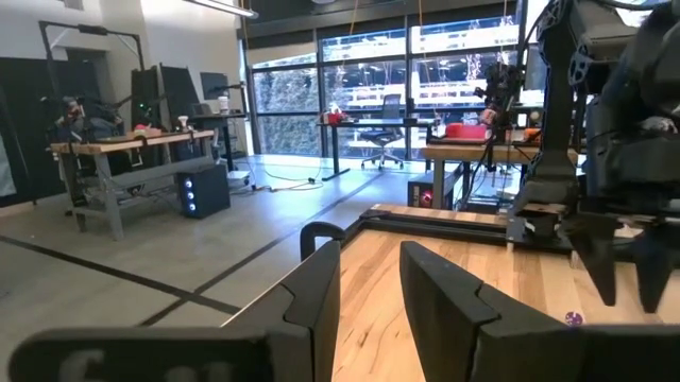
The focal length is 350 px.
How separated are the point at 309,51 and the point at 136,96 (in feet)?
8.014

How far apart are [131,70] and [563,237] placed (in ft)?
16.843

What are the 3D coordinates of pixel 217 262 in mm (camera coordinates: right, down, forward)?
(-950, 521, 2613)

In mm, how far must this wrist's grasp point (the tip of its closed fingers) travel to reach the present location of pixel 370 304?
426

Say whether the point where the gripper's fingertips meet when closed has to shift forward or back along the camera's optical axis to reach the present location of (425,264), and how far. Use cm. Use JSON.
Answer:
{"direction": "back", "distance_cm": 2.4}

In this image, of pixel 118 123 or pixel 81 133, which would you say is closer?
pixel 81 133

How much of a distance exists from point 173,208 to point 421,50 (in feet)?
11.939

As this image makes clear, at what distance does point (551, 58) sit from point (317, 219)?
9.679ft

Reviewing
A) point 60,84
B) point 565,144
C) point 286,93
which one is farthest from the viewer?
point 286,93

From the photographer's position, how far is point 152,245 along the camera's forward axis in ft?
9.732

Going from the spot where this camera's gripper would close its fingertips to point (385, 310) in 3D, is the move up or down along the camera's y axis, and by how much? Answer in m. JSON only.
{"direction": "down", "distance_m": 0.148}

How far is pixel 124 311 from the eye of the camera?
6.597 ft

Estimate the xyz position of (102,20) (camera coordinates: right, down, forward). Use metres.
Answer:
(-3.068, -2.227, 4.355)

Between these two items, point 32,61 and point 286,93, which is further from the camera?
point 286,93

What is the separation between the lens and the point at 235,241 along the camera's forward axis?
2.984 meters

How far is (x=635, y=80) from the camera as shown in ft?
0.893

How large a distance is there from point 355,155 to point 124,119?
9.832 feet

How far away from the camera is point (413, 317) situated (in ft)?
0.299

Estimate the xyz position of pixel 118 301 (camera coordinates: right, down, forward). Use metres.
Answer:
(-1.388, 0.669, 2.113)

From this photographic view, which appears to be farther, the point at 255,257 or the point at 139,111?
the point at 139,111

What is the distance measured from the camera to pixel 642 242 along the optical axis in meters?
0.308

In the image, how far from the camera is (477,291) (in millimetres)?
70

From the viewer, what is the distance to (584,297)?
0.499 m

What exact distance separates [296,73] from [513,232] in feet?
16.449

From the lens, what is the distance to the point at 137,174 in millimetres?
3236

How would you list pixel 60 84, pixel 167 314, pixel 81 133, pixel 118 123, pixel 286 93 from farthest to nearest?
pixel 286 93 → pixel 60 84 → pixel 118 123 → pixel 81 133 → pixel 167 314

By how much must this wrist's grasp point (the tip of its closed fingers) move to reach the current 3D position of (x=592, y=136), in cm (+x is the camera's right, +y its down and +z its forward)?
(23.7, -7.6, 22.7)
